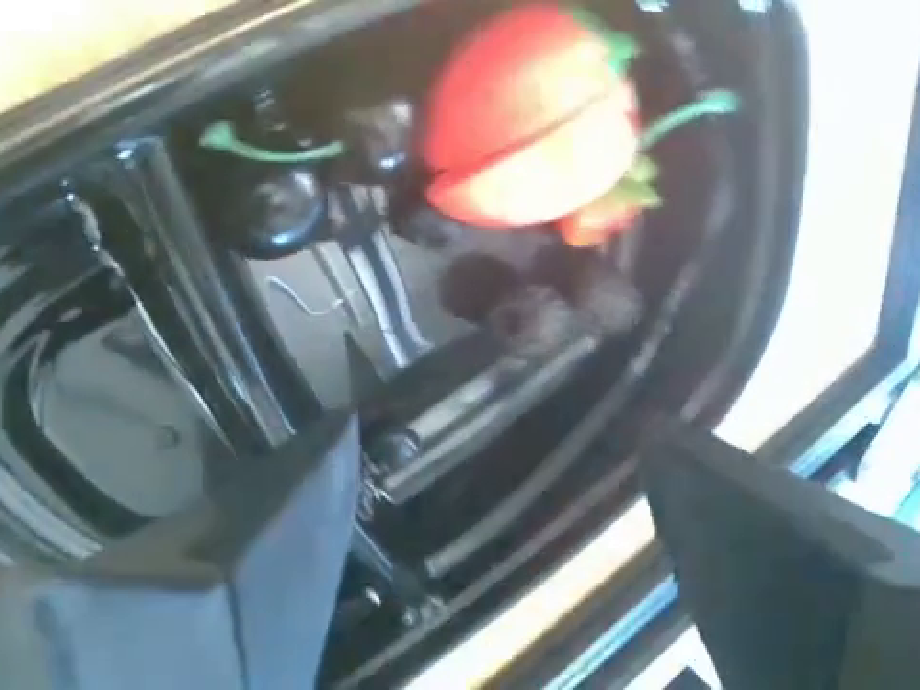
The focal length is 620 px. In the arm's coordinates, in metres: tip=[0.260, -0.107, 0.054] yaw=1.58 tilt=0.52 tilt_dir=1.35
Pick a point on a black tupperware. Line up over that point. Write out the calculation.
Black tupperware: at (10, 414)
Spot straight below the gripper: (365, 311)
Error right in the picture ≈ -0.079 m
Error up in the picture ≈ -0.005 m
Picture right, in the arm's axes = (cos(yaw), sin(yaw)) = (cos(1.58), sin(1.58)) = (-0.009, 1.000)
Picture up, in the arm's axes = (-sin(yaw), cos(yaw)) = (-1.000, -0.009)
Move = error right × picture right + error up × picture up = -0.079 × (-0.009, 1.000) + (-0.005) × (-1.000, -0.009) = (0.006, -0.079) m
New position = tip + move = (0.260, -0.107) + (0.006, -0.079) = (0.266, -0.186) m
Length of the move = √(0.006² + (-0.079)²) = 0.079 m
Already lined up (within 0.02 m)? 0.079 ≥ 0.02, so no
